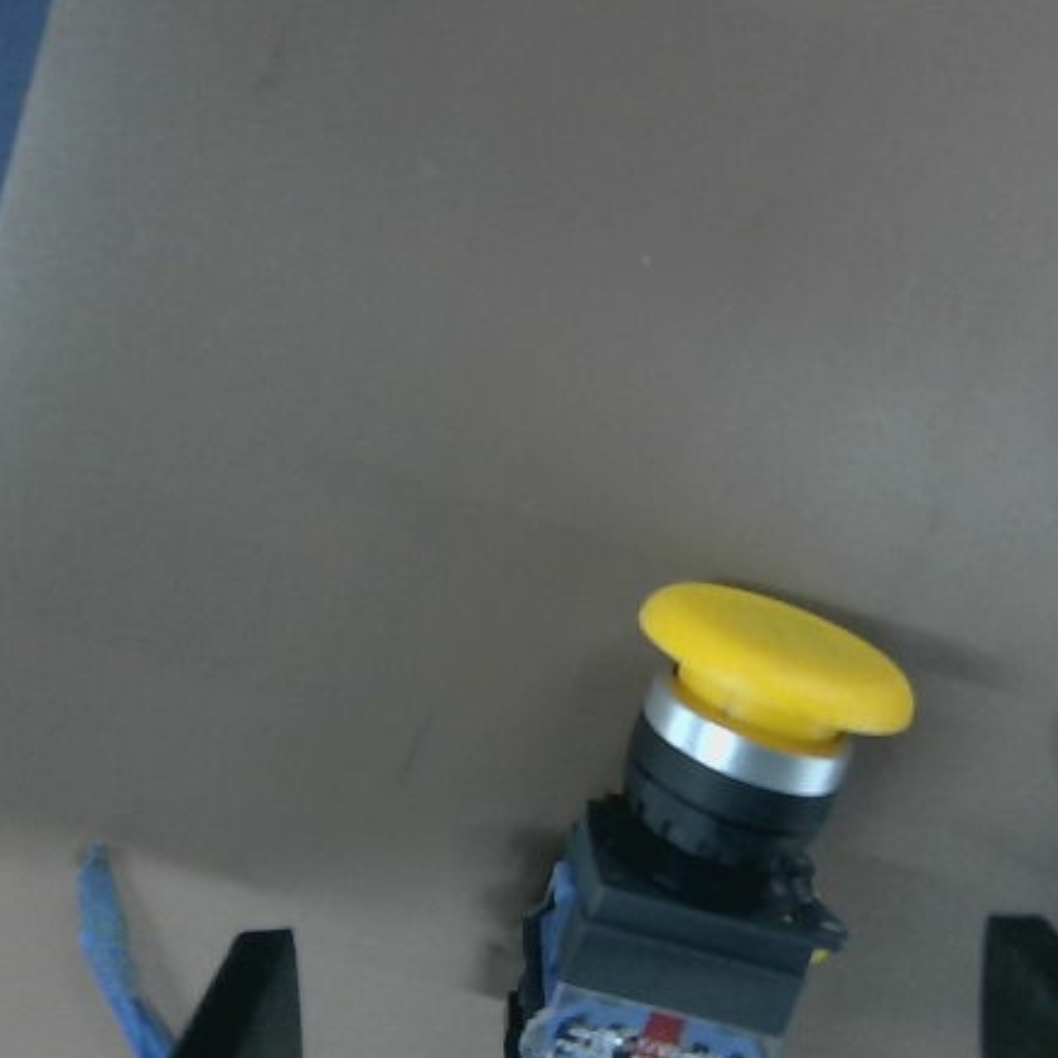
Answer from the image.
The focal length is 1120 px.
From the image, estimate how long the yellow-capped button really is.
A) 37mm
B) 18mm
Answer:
A
